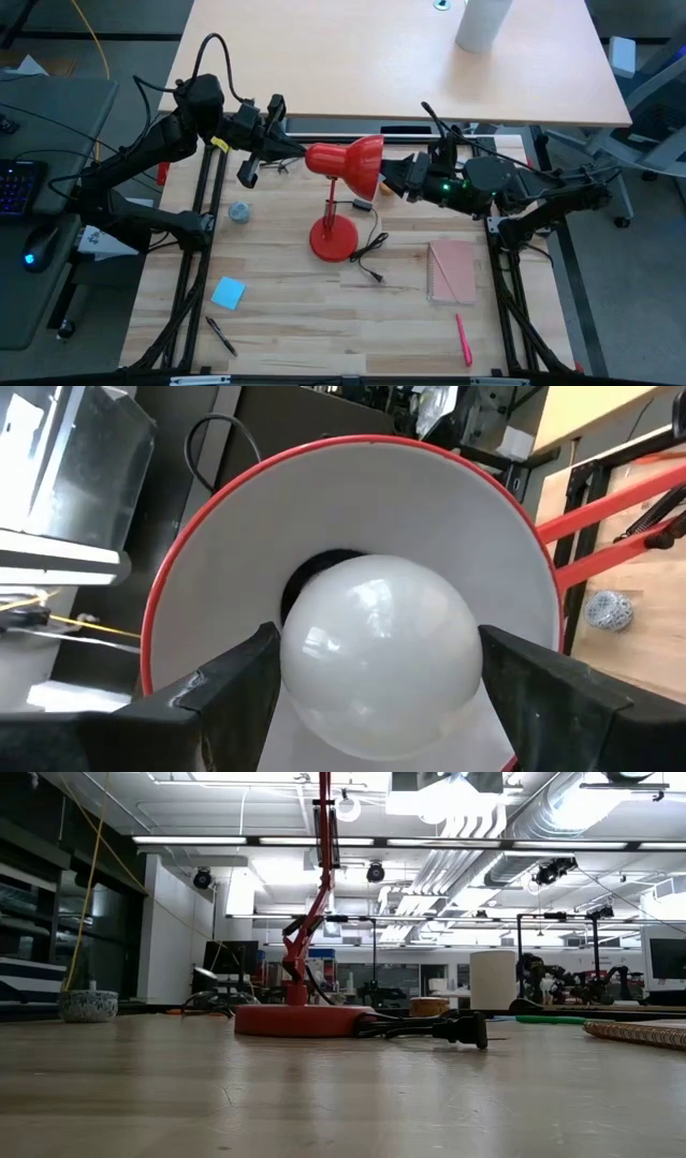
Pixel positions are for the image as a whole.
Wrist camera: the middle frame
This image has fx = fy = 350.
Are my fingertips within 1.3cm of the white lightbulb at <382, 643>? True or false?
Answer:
false
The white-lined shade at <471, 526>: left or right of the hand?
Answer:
right
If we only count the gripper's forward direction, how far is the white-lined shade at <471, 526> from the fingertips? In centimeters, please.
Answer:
4.0
